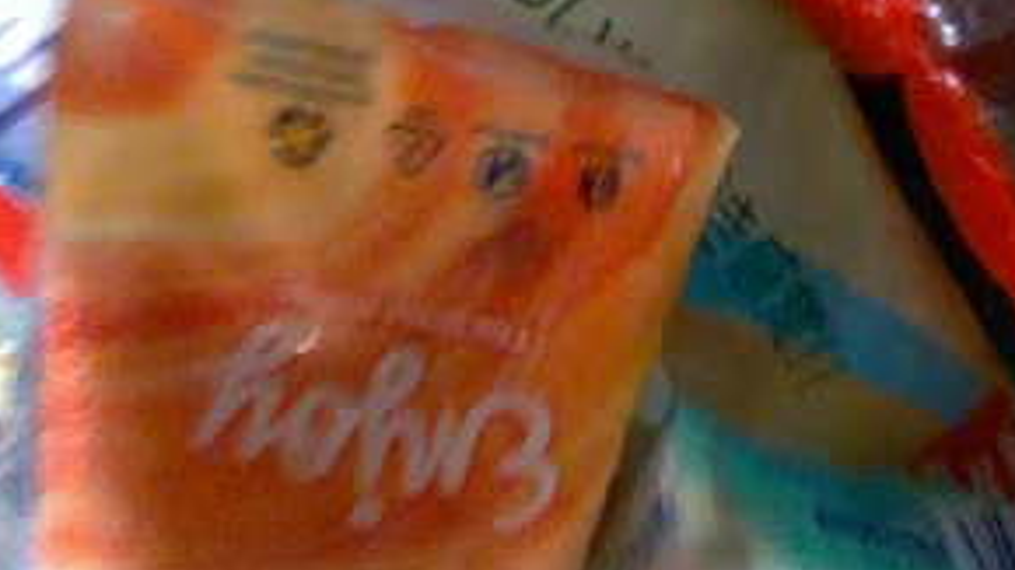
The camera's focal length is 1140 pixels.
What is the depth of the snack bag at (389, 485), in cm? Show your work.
Actual size ≈ 4.6 cm
Opposite edges: (39, 373), (585, 548)
Size in pixels = √((585 − 39)² + (548 − 373)²) = 573 px
Distance = focal length × actual size / size in pixels = 1140 × 4.6 / 573 = 9.2 cm
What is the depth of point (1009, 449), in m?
0.135
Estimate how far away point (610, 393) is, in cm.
9.7
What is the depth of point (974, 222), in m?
0.120
